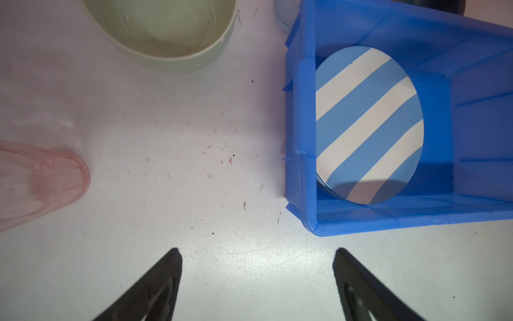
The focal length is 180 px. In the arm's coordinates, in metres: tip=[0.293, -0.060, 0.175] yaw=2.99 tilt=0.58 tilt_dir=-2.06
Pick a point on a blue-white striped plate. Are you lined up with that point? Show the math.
Blue-white striped plate: pixel (369, 123)
Spot straight below the gripper: (231, 205)
Offset right in the picture ≈ 0.188 m
Offset up in the picture ≈ 0.109 m
Picture right, in the arm's axes = (cos(yaw), sin(yaw)) = (cos(2.99), sin(2.99)) = (-0.989, 0.151)
Picture up, in the arm's axes = (-sin(yaw), cos(yaw)) = (-0.151, -0.989)
Move = offset right × picture right + offset up × picture up = 0.188 × (-0.989, 0.151) + 0.109 × (-0.151, -0.989) = (-0.202, -0.079) m
Goal = tip + move = (0.293, -0.060) + (-0.202, -0.079) = (0.091, -0.139) m
Distance to move = √((-0.202)² + (-0.079)²) = 0.217 m
Lined up (within 0.02 m)? 0.217 ≥ 0.02, so no
